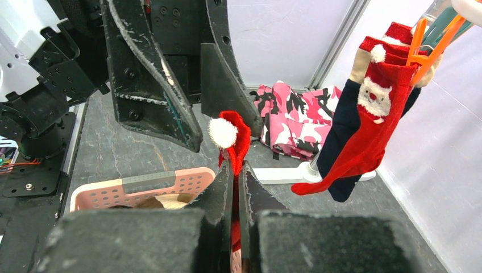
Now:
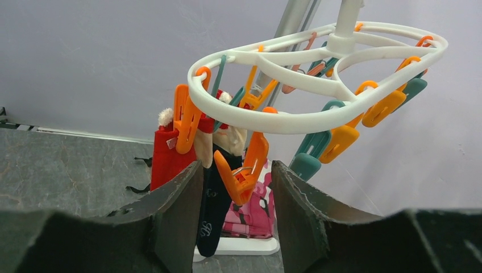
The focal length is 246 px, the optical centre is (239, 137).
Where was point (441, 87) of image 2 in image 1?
out of view
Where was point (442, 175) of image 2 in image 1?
out of view
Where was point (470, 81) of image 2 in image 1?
out of view
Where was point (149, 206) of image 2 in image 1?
on the gripper
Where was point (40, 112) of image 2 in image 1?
hidden
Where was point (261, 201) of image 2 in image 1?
hidden
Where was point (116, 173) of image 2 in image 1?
hidden
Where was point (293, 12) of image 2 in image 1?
out of view
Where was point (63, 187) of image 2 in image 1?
hidden
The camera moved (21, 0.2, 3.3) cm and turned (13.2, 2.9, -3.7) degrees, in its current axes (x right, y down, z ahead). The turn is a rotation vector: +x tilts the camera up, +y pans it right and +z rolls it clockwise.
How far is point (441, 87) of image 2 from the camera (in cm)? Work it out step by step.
Match in image 1: out of view, so can't triangulate
Estimated depth ≈ 35.9 cm
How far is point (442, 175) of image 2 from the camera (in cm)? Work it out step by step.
Match in image 1: out of view, so can't triangulate
Estimated depth ≈ 34.4 cm
